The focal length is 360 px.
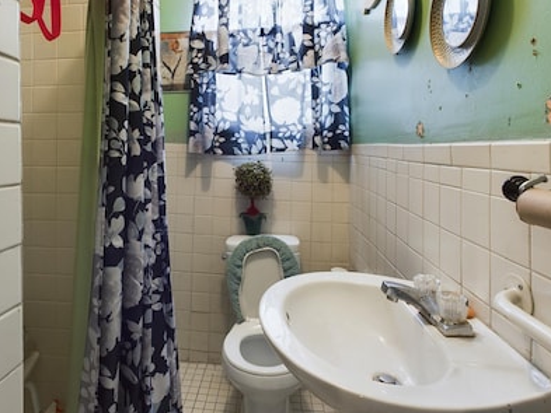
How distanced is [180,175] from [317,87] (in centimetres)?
93

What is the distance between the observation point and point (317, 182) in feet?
6.87

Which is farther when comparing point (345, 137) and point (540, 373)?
point (345, 137)

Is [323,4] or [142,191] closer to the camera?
[142,191]

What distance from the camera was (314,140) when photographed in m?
1.99

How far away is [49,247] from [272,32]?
1.57m

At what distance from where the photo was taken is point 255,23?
6.31 feet

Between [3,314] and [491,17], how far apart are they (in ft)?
3.74

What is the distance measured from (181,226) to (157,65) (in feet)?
3.38

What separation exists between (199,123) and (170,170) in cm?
33

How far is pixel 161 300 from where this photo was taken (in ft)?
4.34

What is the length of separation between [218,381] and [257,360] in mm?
479

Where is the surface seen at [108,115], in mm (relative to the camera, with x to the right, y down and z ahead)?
(-552, -300, 1073)

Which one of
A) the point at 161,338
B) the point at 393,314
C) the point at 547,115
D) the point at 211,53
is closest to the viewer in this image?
the point at 547,115

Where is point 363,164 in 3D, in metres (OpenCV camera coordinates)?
(0.41, -0.22, 1.83)

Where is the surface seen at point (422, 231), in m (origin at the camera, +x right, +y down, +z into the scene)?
(0.43, 0.07, 1.17)

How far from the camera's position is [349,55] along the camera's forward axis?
1967mm

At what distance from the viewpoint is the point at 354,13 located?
186cm

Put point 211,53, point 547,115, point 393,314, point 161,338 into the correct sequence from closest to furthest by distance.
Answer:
point 547,115 < point 393,314 < point 161,338 < point 211,53

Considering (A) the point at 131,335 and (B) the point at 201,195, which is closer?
(A) the point at 131,335

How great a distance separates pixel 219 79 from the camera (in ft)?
6.46

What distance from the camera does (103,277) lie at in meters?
1.12

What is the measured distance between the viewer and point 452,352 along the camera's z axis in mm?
814
